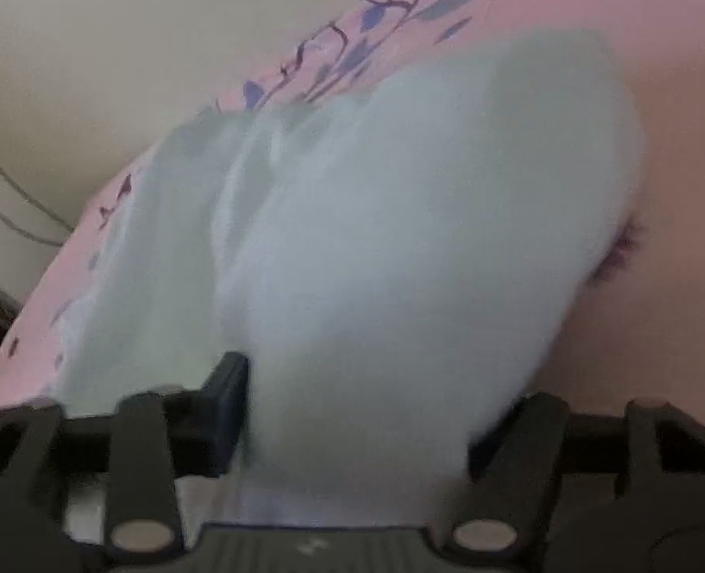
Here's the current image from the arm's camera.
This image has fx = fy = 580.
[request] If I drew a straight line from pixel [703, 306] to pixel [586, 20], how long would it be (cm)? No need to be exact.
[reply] 16 cm
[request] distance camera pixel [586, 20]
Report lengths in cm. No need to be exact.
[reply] 23 cm
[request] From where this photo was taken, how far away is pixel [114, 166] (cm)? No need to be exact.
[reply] 69 cm
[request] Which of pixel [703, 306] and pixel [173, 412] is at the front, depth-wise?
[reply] pixel [173, 412]
